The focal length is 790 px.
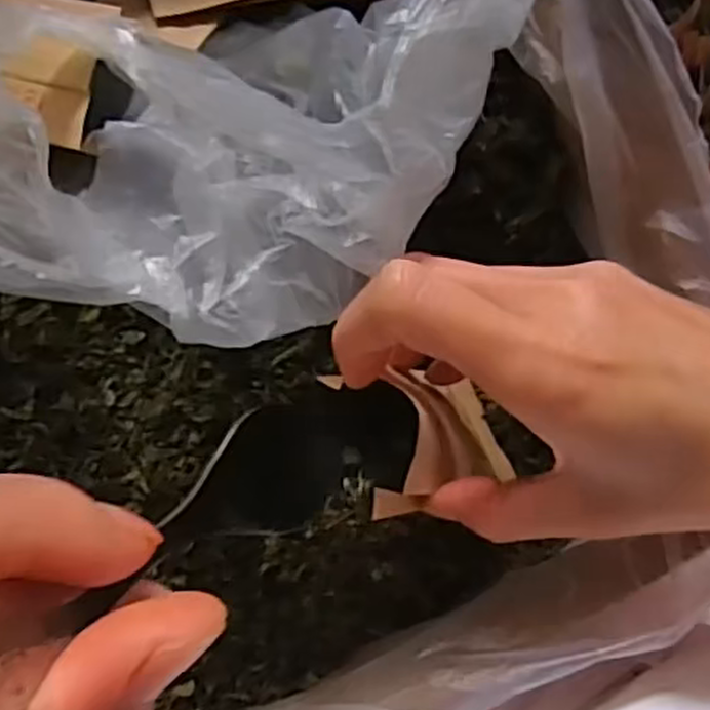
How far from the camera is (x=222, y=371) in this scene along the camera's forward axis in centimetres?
33.1

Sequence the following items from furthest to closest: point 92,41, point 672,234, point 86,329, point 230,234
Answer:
point 86,329 → point 92,41 → point 672,234 → point 230,234

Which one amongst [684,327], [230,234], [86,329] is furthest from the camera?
[86,329]

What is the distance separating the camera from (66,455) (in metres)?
0.31

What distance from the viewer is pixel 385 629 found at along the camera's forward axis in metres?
0.31

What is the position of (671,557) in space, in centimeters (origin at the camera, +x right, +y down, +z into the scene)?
(10.4, 6.7, 24.5)

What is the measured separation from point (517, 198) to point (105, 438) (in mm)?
181

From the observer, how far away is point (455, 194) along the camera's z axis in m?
0.30

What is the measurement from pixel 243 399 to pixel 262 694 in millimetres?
114

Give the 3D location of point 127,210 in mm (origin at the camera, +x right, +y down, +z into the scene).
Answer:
(-57, -37, 214)

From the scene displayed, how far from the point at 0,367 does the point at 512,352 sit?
19.7cm

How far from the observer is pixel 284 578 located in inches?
12.40

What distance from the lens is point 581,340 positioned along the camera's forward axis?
0.19m

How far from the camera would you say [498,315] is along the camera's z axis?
189 millimetres

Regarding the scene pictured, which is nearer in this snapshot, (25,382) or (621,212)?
(621,212)

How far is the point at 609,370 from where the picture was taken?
0.19 metres

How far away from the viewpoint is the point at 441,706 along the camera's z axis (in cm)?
23.2

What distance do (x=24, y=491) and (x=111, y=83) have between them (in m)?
0.22

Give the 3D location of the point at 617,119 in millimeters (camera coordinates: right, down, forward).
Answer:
(84, -75, 244)

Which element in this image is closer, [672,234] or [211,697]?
[672,234]

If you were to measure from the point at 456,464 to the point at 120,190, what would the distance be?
128mm

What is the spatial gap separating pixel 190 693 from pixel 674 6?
490mm

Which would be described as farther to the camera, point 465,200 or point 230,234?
point 465,200
